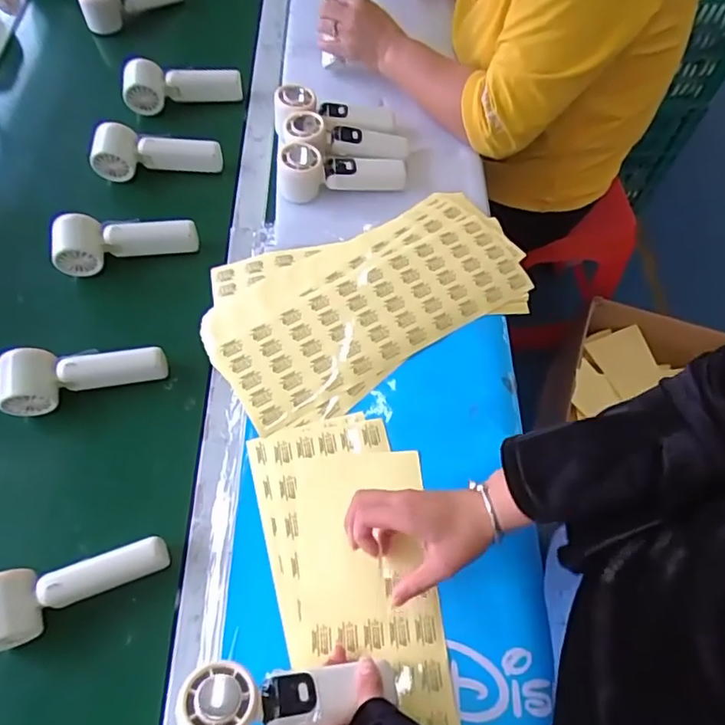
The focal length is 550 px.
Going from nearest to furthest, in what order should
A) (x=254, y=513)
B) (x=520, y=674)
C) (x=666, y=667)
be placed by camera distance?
(x=666, y=667) < (x=520, y=674) < (x=254, y=513)

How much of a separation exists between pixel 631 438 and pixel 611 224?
825 mm

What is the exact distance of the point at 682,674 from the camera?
12.13 inches

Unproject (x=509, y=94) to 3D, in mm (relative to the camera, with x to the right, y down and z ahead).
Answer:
(186, -339, 701)

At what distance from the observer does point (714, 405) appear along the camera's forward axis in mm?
353

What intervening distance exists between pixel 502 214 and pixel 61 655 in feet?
2.89

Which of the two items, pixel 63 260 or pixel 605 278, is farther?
pixel 605 278

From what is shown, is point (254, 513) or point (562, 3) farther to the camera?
point (562, 3)

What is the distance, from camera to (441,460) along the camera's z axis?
0.58 metres

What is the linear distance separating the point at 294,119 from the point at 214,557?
0.55 meters

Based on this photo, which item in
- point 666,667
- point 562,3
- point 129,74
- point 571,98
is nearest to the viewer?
point 666,667

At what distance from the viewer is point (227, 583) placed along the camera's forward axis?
50.8cm

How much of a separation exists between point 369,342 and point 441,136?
383 mm

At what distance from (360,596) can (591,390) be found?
0.83 m

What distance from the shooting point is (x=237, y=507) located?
21.19 inches

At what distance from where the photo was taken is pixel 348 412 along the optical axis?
1.936ft

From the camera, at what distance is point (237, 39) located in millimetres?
1030

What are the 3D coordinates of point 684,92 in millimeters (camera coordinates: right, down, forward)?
(801, -671, 1379)

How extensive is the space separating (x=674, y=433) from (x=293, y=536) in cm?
33.8

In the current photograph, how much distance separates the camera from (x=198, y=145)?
2.433ft

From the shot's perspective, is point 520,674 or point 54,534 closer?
point 520,674

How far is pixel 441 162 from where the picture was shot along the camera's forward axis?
786 mm

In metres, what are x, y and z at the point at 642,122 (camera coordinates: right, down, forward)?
(0.428, -0.367, 0.848)
